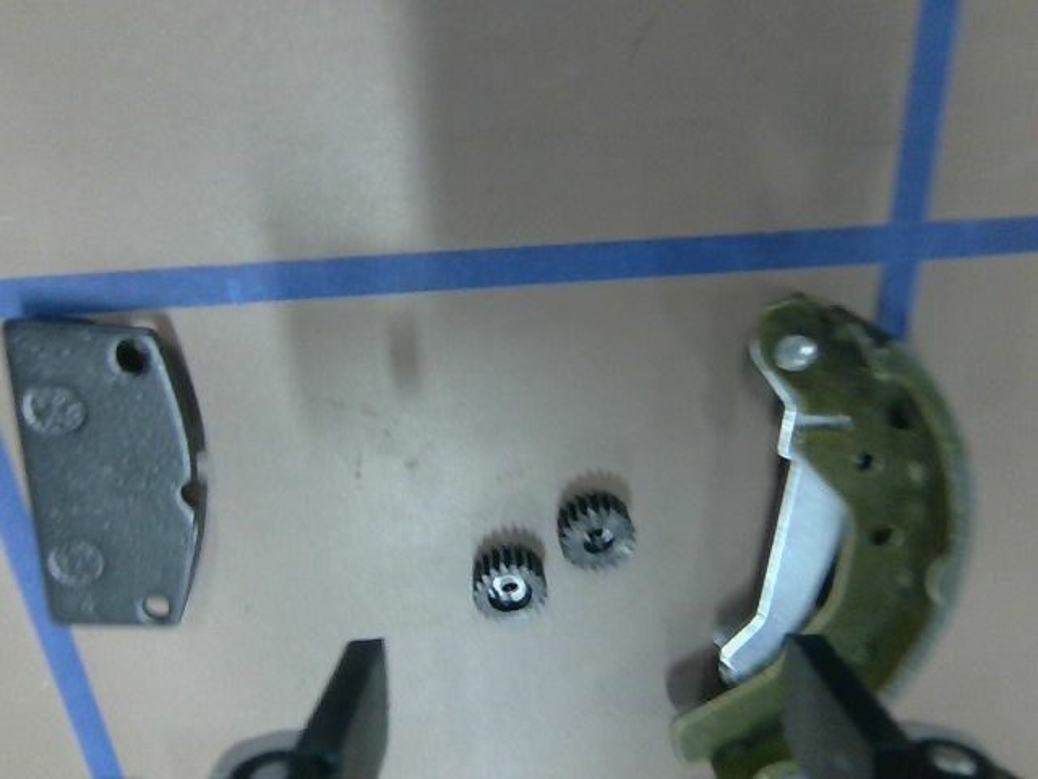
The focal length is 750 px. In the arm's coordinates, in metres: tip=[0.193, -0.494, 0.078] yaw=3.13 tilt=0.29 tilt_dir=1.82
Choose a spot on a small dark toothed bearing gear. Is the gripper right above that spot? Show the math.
Small dark toothed bearing gear: at (596, 528)
Going straight down, the gripper lands at: (546, 495)
Offset right in the picture ≈ 0.014 m
Offset up in the picture ≈ -0.008 m
Picture right, in the arm's axes = (cos(yaw), sin(yaw)) = (cos(3.13), sin(3.13)) = (-1.000, 0.012)
Picture up, in the arm's axes = (-sin(yaw), cos(yaw)) = (-0.012, -1.000)
Move = offset right × picture right + offset up × picture up = 0.014 × (-1.000, 0.012) + (-0.008) × (-0.012, -1.000) = (-0.014, 0.008) m
Target = tip + move = (0.193, -0.494) + (-0.014, 0.008) = (0.179, -0.486) m
Distance to move = √((-0.014)² + 0.008²) = 0.016 m
Lined up (within 0.02 m)? 0.016 < 0.02, so yes
